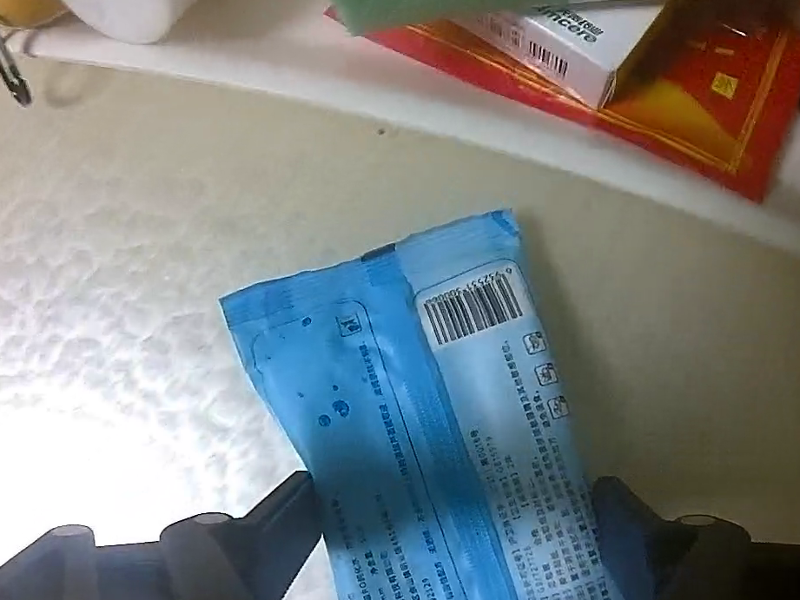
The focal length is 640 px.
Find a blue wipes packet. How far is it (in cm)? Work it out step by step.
Position in the image: (406, 373)
Edge pixels: (327, 514), (572, 437)
Apparent span = sqrt((572 - 327)^2 + (514 - 437)^2) = 257 px
Actual span: about 6.1 cm
Distance from the camera = focal length * actual span / apparent span = 640 * 6.1 / 257 = 15.2 cm
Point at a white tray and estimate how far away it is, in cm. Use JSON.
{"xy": [261, 32], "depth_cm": 18.0}
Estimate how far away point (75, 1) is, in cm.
16.7
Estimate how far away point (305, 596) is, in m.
0.169
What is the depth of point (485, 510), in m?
0.147
